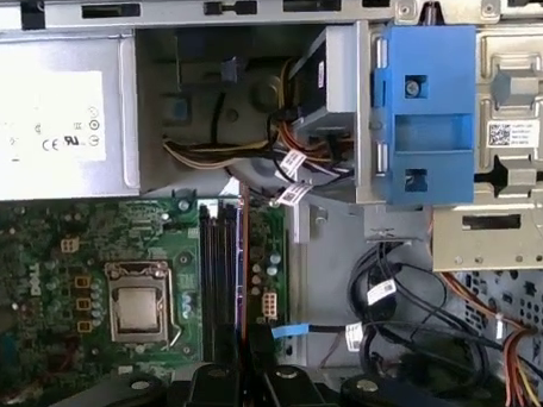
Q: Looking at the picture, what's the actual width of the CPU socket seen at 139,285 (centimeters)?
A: about 5.0 centimeters
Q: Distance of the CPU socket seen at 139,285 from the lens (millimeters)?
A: about 377 millimeters
